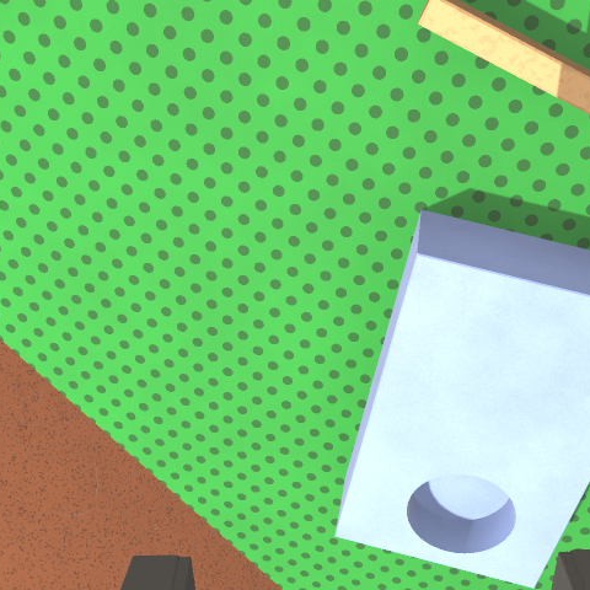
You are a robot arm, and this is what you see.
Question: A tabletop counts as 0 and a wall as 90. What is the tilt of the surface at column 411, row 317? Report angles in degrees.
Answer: 0 degrees

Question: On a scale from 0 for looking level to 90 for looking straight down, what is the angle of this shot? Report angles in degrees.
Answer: 59 degrees

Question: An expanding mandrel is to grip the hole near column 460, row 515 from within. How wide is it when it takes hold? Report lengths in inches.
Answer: 1.7 in

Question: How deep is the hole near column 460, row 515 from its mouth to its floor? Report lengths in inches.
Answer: 0.7 in

